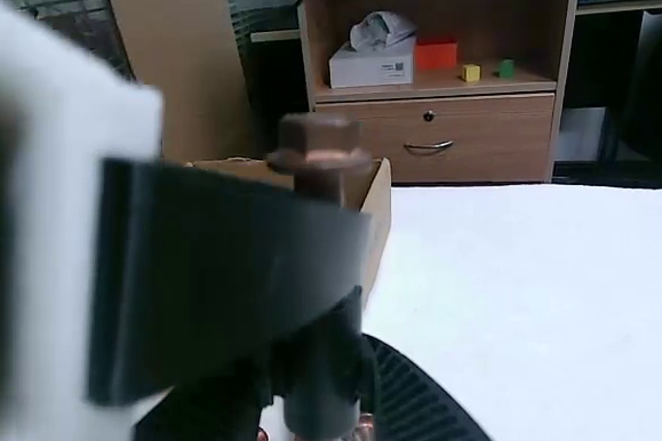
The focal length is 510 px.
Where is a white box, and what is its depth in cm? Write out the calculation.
Position in the image: (389, 66)
Endpoints: (329, 64), (412, 60)
Span in the image = sqrt((412 - 329)^2 + (64 - 60)^2) = 83 px
True span ≈ 18.2 cm
Depth = focal length * true span / span in the image = 510 * 18.2 / 83 = 111.8 cm
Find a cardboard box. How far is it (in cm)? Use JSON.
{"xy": [374, 199], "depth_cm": 30.7}
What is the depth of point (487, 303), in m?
0.295
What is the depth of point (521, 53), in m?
1.228
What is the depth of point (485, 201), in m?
0.400
